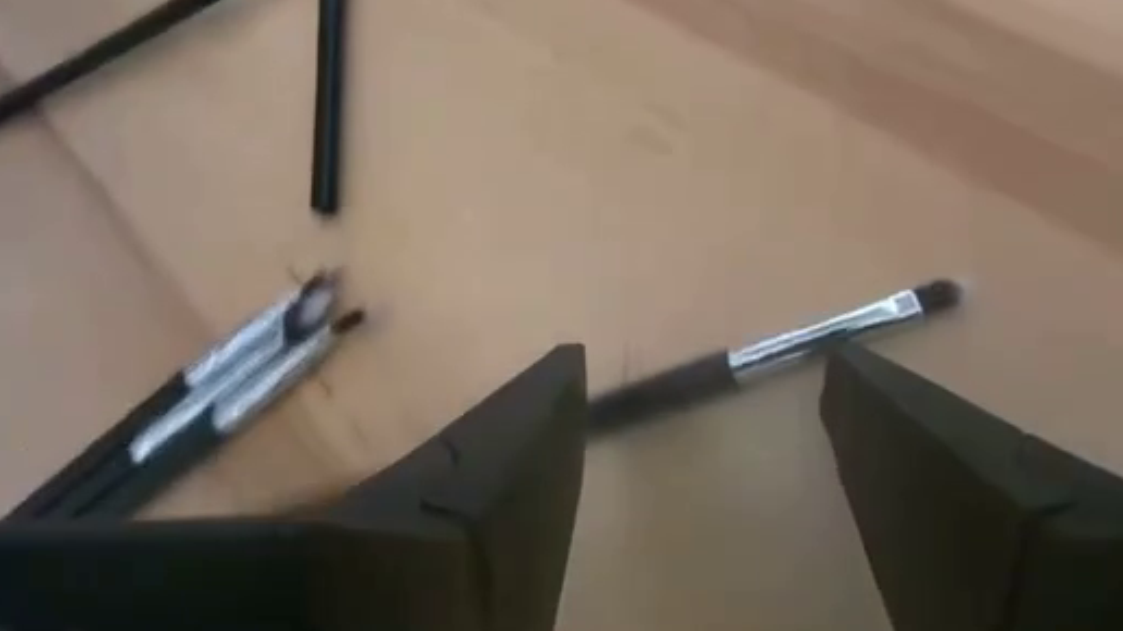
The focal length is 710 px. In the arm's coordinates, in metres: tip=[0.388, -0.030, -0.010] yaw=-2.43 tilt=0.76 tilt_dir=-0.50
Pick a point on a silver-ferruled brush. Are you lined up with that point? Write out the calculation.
Silver-ferruled brush: pixel (817, 338)
Spot straight below the gripper: (723, 379)
Gap right in the picture ≈ 0.015 m
Gap up in the picture ≈ 0.005 m
Picture right, in the arm's axes = (cos(yaw), sin(yaw)) = (cos(-2.43), sin(-2.43)) = (-0.757, -0.653)
Picture up, in the arm's axes = (-sin(yaw), cos(yaw)) = (0.653, -0.757)
Move = gap right × picture right + gap up × picture up = 0.015 × (-0.757, -0.653) + 0.005 × (0.653, -0.757) = (-0.008, -0.014) m
Goal = tip + move = (0.388, -0.030) + (-0.008, -0.014) = (0.380, -0.044) m
Distance to move = √((-0.008)² + (-0.014)²) = 0.016 m
Lined up (within 0.02 m)? 0.016 < 0.02, so yes
